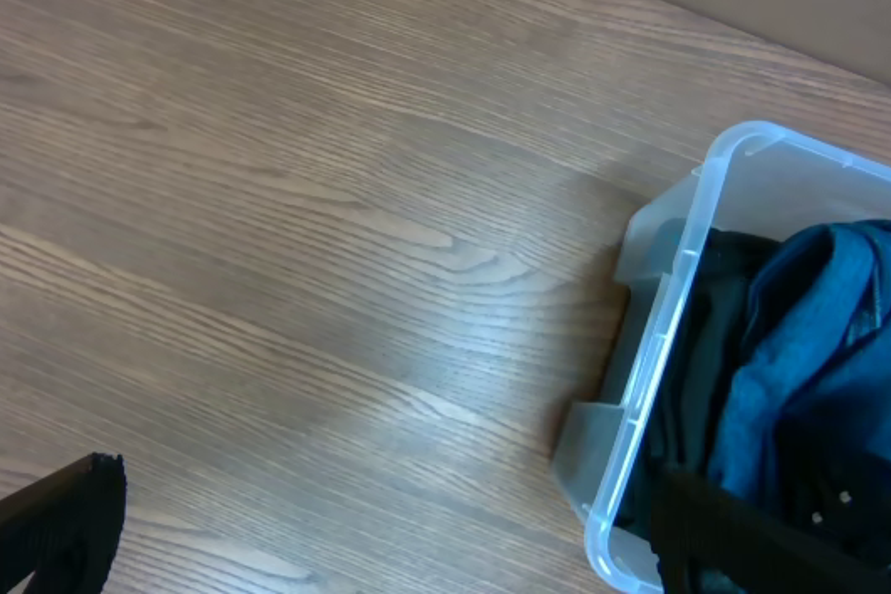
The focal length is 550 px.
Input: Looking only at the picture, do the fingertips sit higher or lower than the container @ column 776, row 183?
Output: In the picture, the fingertips appear lower than the container @ column 776, row 183.
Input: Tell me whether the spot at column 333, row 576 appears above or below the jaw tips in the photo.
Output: In the photo, the spot at column 333, row 576 is below the jaw tips.
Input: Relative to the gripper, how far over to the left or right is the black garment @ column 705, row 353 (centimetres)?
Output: 19.0 cm to the right, roughly.
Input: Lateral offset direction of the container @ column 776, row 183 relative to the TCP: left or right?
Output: Right, that's it.
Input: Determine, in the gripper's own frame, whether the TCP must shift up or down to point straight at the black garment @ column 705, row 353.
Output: You'd move down.
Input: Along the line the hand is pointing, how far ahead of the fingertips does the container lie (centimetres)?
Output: Still 27.6 cm.
